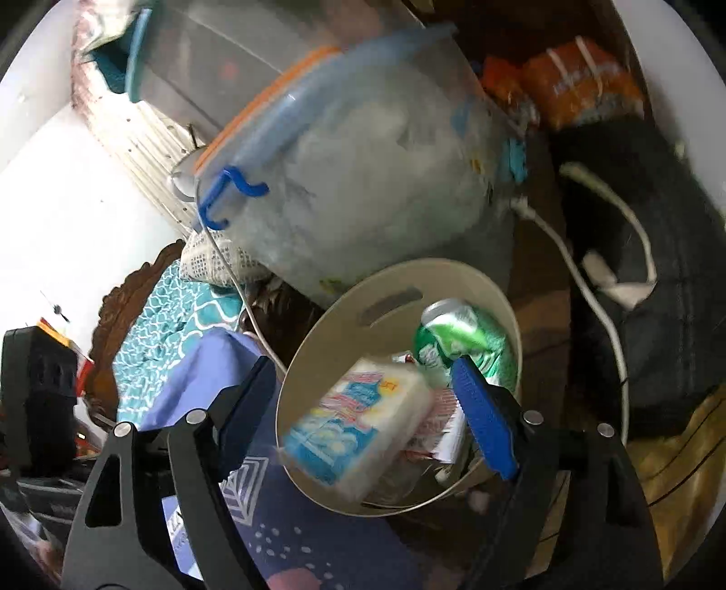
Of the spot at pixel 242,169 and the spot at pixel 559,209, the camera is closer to the spot at pixel 242,169.
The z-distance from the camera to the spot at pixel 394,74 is 17.1 cm.
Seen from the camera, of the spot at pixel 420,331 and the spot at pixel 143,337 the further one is the spot at pixel 143,337.
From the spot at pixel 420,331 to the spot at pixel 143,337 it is 209.1 cm.
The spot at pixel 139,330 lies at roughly 159.2 cm from the camera.
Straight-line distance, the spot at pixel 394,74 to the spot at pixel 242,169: 16.5 cm.
